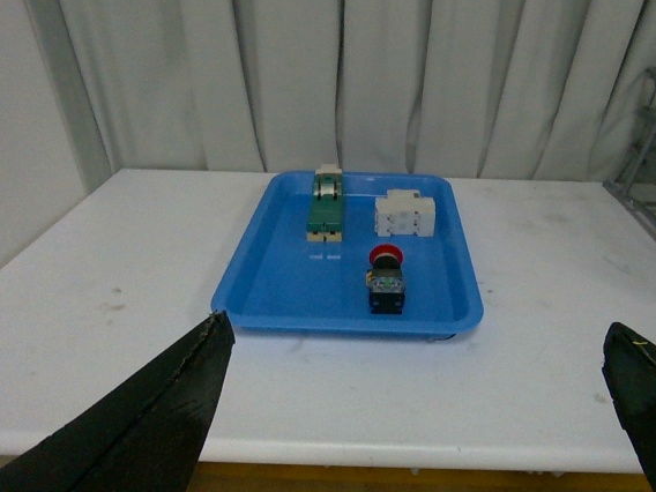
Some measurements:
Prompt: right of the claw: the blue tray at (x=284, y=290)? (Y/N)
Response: N

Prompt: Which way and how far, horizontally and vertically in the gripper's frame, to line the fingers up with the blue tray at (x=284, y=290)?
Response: left 10.2cm / down 25.1cm

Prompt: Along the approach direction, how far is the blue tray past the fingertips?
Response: 32.6cm

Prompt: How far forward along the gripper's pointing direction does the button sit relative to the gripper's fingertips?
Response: 30.8cm

